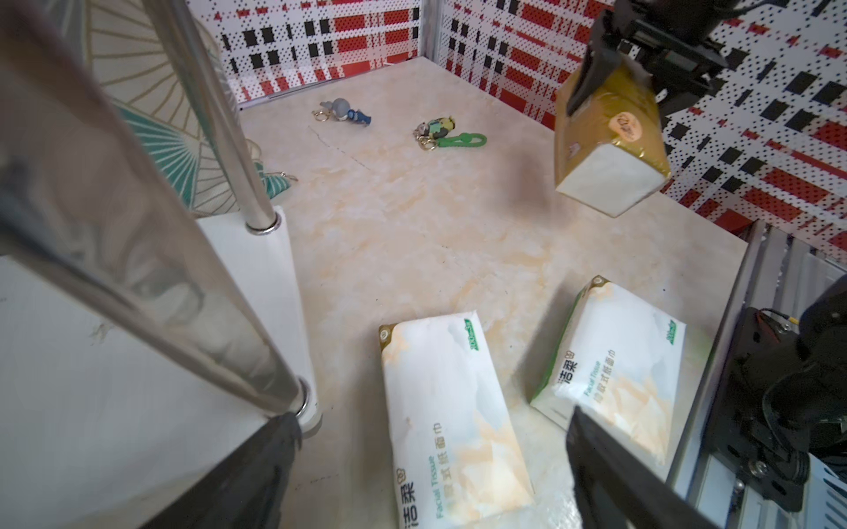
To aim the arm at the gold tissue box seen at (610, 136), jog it 6.4 inches to the right and 2.4 inches up.
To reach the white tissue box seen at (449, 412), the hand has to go right.
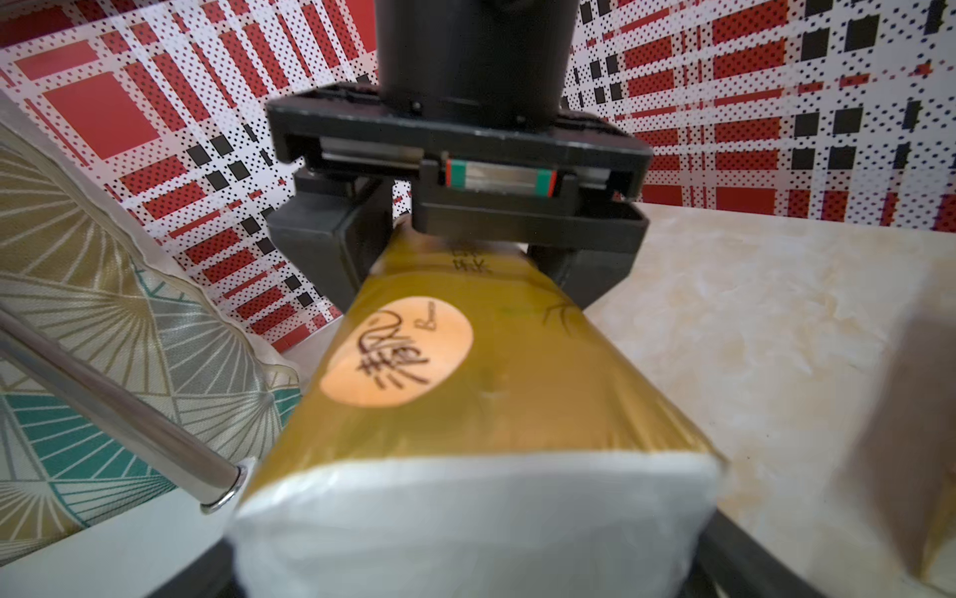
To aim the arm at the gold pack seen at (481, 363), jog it 0.0 inches to the left and 2.0 inches up.
